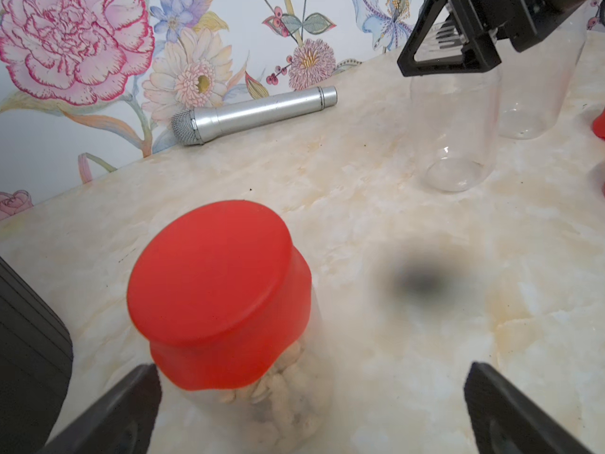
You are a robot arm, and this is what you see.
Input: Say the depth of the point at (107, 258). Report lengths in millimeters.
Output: 330
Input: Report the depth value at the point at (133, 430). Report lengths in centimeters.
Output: 8.9
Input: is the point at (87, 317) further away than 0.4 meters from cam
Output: No.
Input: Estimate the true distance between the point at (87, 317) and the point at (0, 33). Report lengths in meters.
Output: 0.287
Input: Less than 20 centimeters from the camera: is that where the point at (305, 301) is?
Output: Yes.
